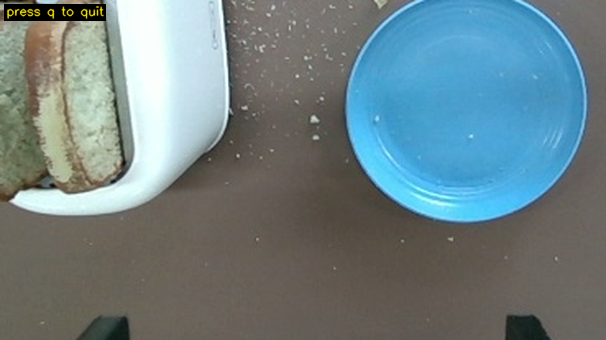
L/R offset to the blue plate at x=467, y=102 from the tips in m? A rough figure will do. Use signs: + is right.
0.10
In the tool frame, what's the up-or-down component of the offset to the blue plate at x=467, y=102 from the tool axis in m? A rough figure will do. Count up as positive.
0.02
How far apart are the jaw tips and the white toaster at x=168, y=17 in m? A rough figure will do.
0.29
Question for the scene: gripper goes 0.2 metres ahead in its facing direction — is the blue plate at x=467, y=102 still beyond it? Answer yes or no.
Yes.
